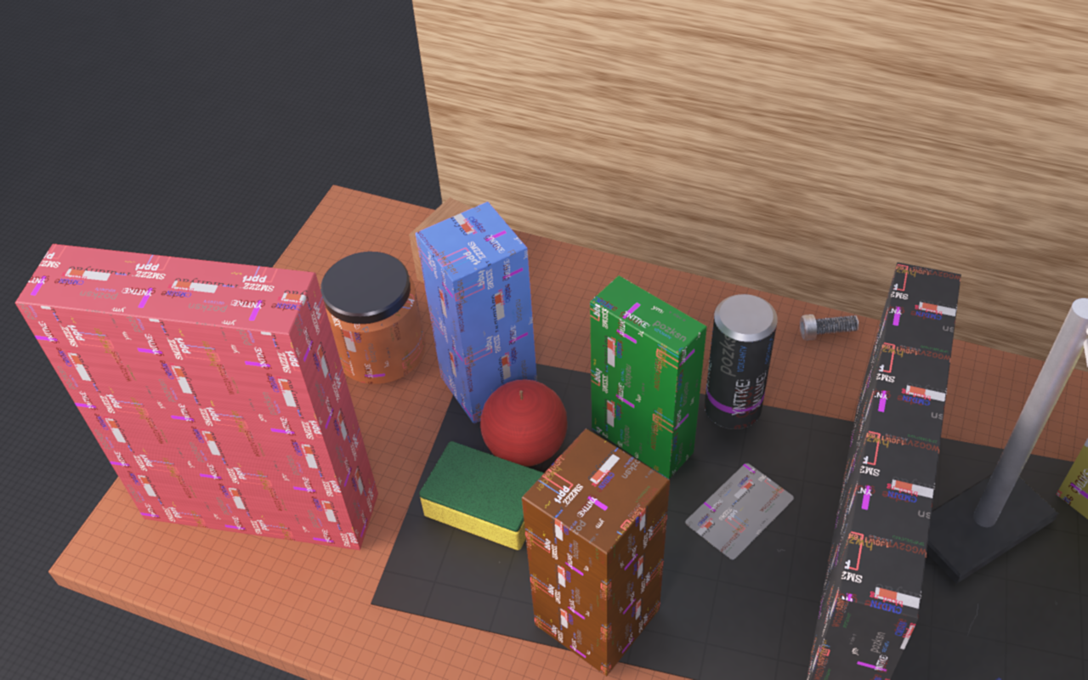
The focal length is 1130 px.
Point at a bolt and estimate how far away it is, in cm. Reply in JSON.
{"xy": [826, 325], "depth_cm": 110.1}
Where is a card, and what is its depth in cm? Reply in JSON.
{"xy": [739, 511], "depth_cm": 98.9}
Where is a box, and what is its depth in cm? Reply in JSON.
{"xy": [596, 548], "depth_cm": 75.4}
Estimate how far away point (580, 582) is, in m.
0.810
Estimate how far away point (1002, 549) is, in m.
0.941
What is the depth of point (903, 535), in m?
0.760
